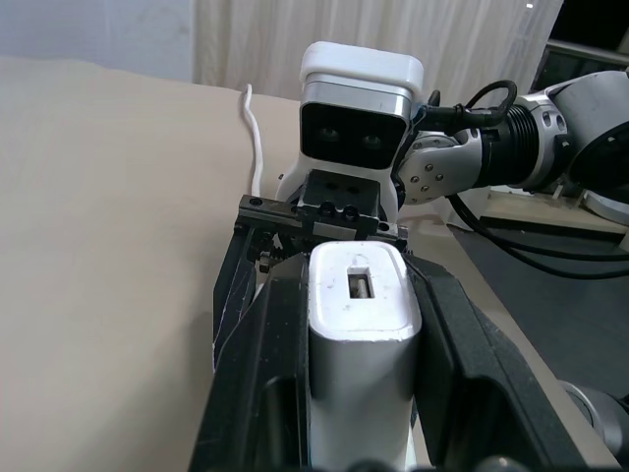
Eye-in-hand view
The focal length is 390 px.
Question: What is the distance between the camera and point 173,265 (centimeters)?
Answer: I'd estimate 21.8cm.

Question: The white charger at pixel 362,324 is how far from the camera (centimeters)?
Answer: Roughly 7.2cm from the viewpoint.

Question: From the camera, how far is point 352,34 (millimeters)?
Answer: Estimated at 1418mm.

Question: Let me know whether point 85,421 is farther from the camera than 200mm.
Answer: No

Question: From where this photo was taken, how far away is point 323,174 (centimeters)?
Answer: The depth is 18.2cm.

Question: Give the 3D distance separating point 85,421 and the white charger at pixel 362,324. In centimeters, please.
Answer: Estimated: 12.0cm.

